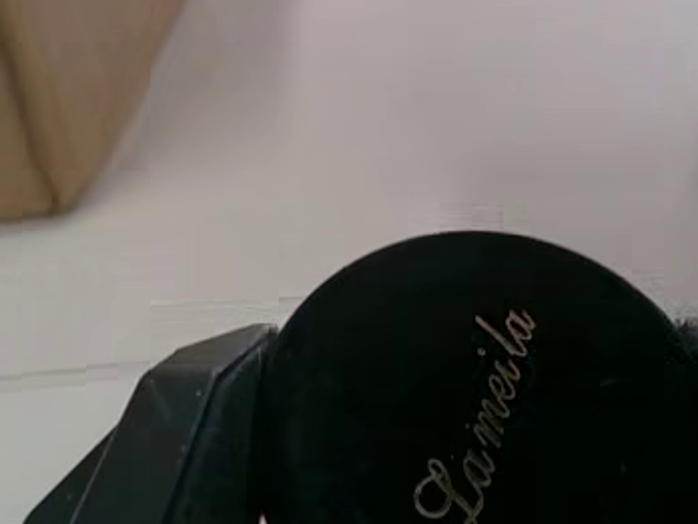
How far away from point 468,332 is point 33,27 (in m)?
0.239

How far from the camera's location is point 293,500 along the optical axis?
0.249 feet

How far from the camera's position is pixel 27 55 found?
26.7cm

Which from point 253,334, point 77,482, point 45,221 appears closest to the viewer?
point 77,482

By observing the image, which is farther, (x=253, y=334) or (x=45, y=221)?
(x=45, y=221)

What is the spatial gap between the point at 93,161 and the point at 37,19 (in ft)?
0.198

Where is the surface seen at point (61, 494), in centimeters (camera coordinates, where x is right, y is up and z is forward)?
(-2.3, -1.9, 6.5)

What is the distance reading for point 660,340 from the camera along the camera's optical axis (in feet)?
0.275

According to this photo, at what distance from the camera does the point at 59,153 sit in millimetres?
286

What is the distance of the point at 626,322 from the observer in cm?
8.5

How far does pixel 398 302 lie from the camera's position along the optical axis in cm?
8.7

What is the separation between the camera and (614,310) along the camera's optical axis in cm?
8.6

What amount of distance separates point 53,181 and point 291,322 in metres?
0.221

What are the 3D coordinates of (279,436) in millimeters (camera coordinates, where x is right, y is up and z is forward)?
(-7, -17, 79)

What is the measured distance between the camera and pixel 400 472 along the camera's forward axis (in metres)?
0.077

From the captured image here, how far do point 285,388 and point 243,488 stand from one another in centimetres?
1.1

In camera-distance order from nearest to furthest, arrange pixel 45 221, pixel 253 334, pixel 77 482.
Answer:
1. pixel 77 482
2. pixel 253 334
3. pixel 45 221

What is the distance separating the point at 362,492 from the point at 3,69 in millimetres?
231

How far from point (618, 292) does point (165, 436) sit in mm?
51

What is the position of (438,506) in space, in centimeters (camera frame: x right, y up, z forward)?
(0.8, -2.3, 7.5)

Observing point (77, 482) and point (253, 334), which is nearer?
point (77, 482)

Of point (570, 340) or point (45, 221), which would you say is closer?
point (570, 340)

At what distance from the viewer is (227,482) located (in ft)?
0.235
